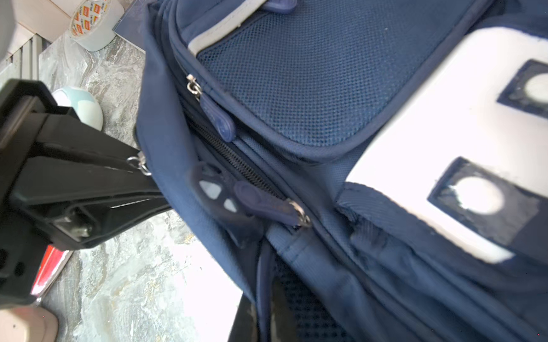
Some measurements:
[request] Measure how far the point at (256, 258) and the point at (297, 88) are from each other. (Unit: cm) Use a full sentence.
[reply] In the real scene, the point at (256, 258) and the point at (297, 88) are separated by 8.3 cm, point to point.
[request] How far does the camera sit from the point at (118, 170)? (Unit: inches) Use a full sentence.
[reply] From the lens, the point at (118, 170) is about 4.1 in away.
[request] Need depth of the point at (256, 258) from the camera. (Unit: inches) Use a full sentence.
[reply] The z-distance from the camera to the point at (256, 258) is 3.3 in.
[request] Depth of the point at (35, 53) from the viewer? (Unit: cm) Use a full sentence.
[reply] Measured from the camera, the point at (35, 53) is 38.3 cm away.
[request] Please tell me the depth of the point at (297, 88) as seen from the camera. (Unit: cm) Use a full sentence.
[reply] From where the picture was taken, the point at (297, 88) is about 11.4 cm away.
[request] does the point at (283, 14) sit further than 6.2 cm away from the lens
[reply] yes
